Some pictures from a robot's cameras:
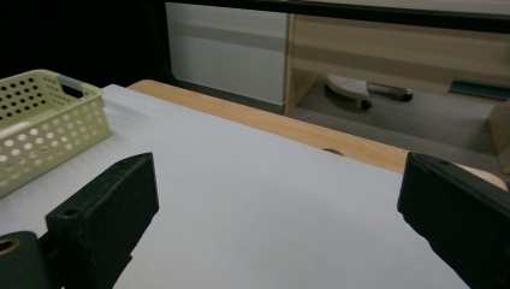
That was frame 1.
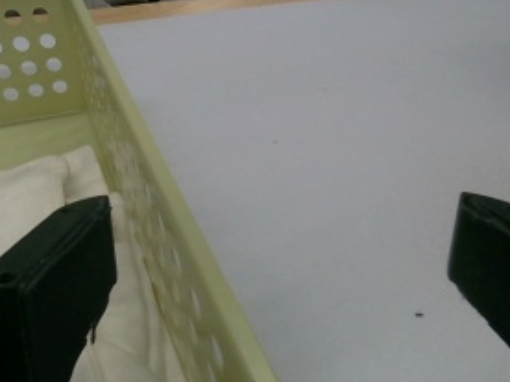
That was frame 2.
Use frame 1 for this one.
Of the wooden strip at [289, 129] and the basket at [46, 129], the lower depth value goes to the basket.
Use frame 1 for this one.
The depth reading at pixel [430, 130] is 1480 millimetres.
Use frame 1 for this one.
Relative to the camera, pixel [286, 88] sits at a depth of 1538 millimetres.
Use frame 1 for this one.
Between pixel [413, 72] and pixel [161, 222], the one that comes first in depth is pixel [161, 222].
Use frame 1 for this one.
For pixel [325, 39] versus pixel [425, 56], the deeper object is pixel [325, 39].
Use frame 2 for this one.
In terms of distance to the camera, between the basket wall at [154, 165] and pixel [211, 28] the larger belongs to pixel [211, 28].
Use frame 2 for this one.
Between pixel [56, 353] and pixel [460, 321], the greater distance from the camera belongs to pixel [460, 321].
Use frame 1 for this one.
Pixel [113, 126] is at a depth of 496 millimetres.
